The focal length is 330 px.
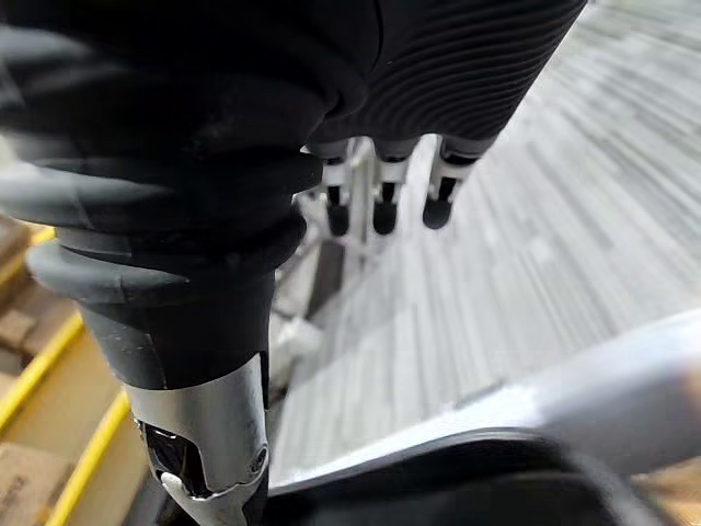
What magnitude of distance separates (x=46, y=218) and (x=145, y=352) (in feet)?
0.099

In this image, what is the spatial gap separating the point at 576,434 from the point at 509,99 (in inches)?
4.76

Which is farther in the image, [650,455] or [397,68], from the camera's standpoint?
[650,455]

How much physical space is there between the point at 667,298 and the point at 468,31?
0.732 meters

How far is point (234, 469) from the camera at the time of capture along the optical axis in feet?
0.307

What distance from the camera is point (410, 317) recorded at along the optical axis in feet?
3.682

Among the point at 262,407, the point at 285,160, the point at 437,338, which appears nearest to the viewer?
the point at 285,160

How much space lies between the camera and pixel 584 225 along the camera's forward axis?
75.6 cm

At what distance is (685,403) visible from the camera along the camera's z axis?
110 mm

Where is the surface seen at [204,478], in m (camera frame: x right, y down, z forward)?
(-0.037, 0.053, 0.088)

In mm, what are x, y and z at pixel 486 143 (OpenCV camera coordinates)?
(44, -41, 102)

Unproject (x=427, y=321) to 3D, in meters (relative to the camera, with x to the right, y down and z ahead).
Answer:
(0.263, 0.140, 1.041)

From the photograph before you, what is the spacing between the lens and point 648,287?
593mm

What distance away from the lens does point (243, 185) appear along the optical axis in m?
0.055

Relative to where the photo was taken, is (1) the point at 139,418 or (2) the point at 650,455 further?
(2) the point at 650,455

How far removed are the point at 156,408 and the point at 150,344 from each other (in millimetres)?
20

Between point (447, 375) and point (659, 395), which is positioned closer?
point (659, 395)

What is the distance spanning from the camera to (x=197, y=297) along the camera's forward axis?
0.061m

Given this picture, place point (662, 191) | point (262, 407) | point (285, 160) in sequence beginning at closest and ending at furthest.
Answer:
point (285, 160) < point (262, 407) < point (662, 191)

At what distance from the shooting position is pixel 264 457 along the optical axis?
10.7 centimetres

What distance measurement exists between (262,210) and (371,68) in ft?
0.104

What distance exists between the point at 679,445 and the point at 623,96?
106.3cm

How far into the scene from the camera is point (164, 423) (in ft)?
0.257
